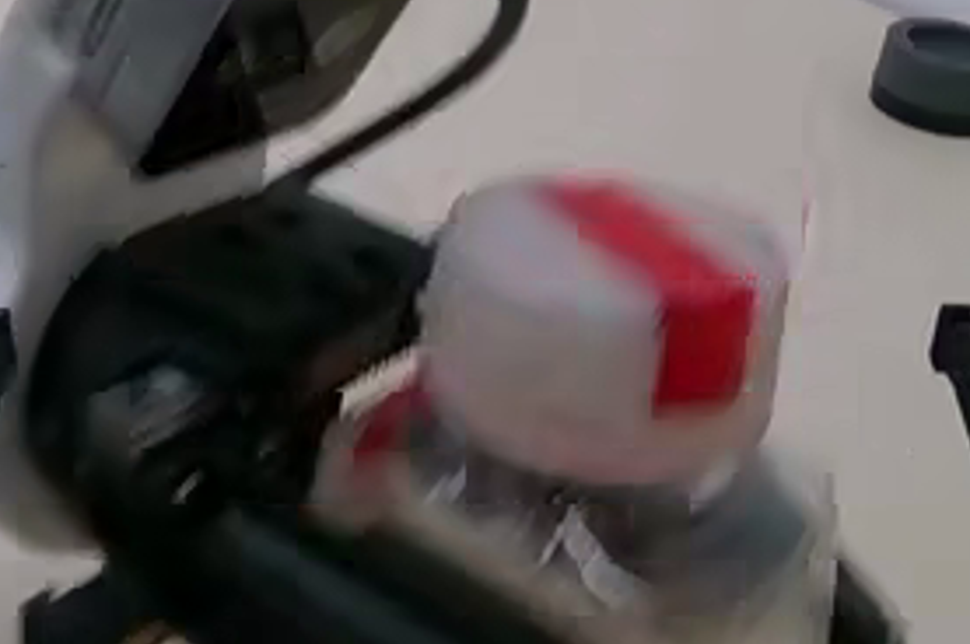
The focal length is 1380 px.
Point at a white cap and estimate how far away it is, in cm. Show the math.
Position in the image: (600, 309)
Endpoints: (427, 306), (774, 353)
Size in pixels = √((774 − 427)² + (353 − 306)²) = 350 px
Actual size ≈ 3.8 cm
Distance from the camera = focal length × actual size ÷ size in pixels = 1380 × 3.8 ÷ 350 = 15.0 cm
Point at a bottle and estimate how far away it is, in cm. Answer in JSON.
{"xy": [576, 449], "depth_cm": 14.6}
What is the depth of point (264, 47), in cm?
17.3
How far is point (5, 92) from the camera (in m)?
0.187
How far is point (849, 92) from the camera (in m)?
0.672
